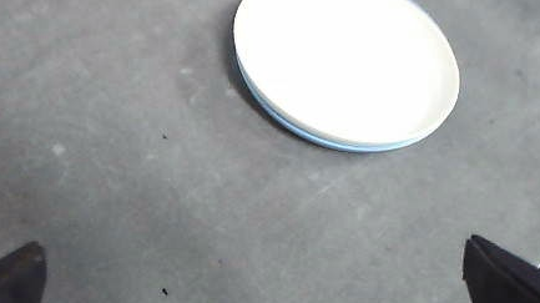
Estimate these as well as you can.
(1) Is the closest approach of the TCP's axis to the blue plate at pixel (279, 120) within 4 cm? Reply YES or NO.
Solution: NO
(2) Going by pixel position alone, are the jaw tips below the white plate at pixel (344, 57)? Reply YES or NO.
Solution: YES
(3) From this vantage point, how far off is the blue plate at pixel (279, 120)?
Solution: 46.0 cm
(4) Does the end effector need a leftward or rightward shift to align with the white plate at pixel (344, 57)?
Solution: right
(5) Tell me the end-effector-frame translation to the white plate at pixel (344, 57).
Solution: 7.9 cm right; 5.8 cm down; 39.9 cm forward
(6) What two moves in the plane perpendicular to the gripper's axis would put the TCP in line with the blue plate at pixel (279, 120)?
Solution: 1.7 cm right; 9.1 cm down
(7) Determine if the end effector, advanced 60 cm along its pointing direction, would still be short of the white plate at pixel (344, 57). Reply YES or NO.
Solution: NO
